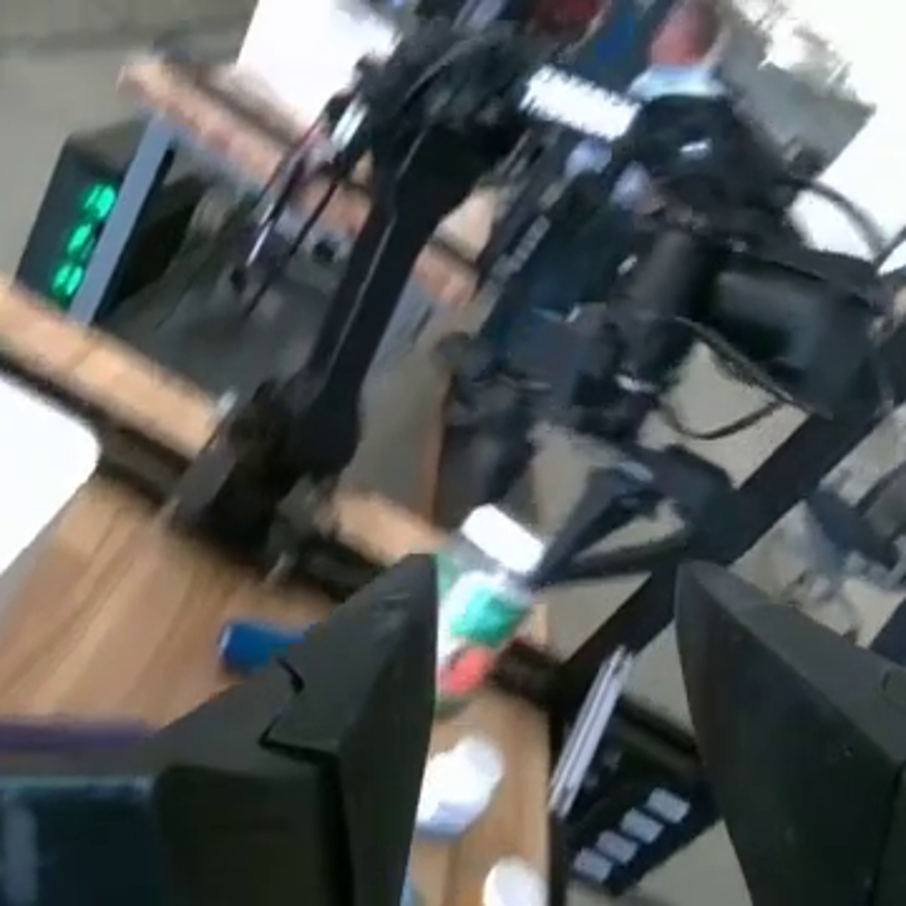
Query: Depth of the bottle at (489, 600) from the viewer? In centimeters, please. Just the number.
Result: 44.0
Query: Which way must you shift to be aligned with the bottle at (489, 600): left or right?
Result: left
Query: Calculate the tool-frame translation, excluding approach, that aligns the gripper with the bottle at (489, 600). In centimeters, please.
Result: left 1.5 and down 16.6
